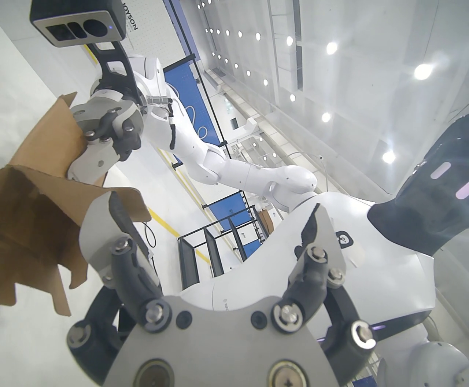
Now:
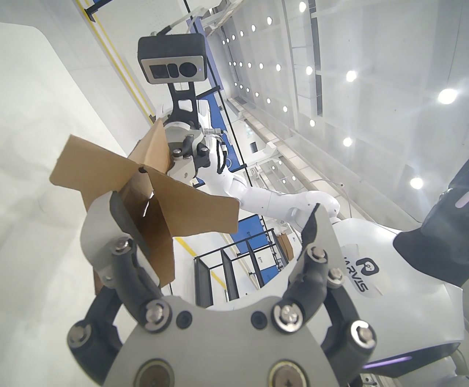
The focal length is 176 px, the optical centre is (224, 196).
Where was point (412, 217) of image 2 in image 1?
[382, 189]
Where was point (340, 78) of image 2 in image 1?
[320, 50]
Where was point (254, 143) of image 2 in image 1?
[234, 119]
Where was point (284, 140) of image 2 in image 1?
[265, 115]
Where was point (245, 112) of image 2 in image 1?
[224, 86]
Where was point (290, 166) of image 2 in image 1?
[271, 143]
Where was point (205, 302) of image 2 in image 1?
[191, 280]
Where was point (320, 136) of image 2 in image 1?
[299, 112]
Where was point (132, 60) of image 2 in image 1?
hidden
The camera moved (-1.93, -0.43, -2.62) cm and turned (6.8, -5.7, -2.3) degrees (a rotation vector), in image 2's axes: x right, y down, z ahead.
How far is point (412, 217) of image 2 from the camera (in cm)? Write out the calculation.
Same point in image 1: (382, 189)
Lens distortion: too large to triangulate
Estimated depth ≈ 341.4 cm
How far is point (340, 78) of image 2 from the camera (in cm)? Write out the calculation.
Same point in image 1: (320, 50)
Lens distortion: too large to triangulate
Estimated depth ≈ 353.5 cm
